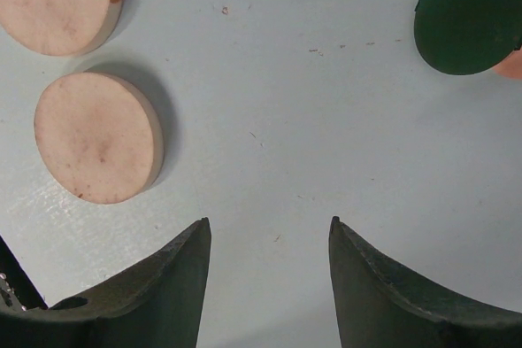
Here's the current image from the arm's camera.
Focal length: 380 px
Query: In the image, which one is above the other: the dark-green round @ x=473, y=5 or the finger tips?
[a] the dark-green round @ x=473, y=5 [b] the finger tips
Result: [a] the dark-green round @ x=473, y=5
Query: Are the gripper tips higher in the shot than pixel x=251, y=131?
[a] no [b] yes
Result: [a] no
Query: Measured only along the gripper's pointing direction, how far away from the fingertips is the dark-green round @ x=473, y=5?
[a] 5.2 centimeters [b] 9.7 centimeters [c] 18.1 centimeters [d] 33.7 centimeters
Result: [b] 9.7 centimeters
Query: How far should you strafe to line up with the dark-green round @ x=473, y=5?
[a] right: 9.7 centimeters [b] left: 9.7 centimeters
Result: [a] right: 9.7 centimeters
